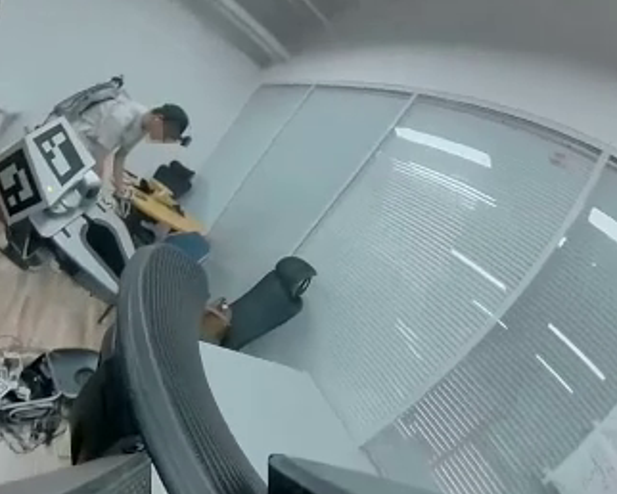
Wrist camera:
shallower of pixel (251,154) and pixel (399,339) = pixel (399,339)
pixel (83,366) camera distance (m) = 0.93
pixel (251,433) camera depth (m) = 0.66
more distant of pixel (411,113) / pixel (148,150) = pixel (148,150)
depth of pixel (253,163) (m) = 2.54
